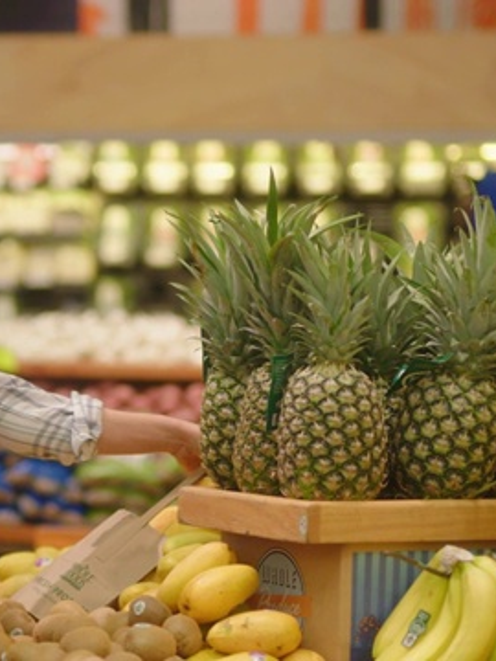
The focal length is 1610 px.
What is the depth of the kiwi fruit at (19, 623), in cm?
308.0
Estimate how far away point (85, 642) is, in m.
2.838
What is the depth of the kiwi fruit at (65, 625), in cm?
293.8
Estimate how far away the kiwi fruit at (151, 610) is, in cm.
301.2
